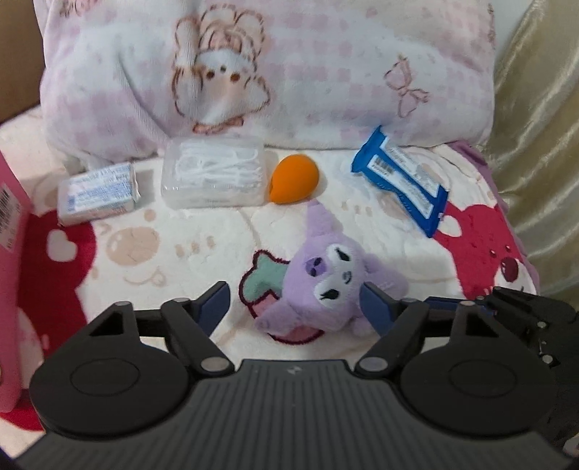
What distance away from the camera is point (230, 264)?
20.8 centimetres

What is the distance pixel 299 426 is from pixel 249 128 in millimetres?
252

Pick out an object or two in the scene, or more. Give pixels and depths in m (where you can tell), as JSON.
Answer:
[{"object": "orange sponge", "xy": [293, 179], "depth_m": 0.233}, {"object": "blanket", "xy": [188, 246], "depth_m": 0.207}, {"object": "small white-blue packet", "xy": [98, 193], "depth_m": 0.188}, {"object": "clear floss-pick box", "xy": [214, 177]}, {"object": "gold curtain", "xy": [536, 145]}, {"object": "large pink-and-white pillow", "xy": [271, 72], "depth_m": 0.227}]

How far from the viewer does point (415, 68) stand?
0.853 ft

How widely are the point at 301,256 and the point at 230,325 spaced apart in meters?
0.074

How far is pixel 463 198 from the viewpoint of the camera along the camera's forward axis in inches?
12.61

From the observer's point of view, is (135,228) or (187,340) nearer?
(187,340)

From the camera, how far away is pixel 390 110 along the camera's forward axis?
0.282m

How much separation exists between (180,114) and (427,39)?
0.303 metres

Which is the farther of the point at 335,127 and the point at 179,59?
the point at 335,127

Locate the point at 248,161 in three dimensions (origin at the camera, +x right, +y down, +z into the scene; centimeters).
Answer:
(-3.9, -5.4, 23.1)

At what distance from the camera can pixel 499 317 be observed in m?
0.143

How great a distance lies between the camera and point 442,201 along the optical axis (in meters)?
0.292

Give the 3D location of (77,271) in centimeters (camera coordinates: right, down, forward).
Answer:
(-17.6, 4.0, 16.7)

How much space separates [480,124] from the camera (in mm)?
335

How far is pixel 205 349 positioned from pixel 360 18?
315 mm

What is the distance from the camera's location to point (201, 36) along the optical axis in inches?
7.33
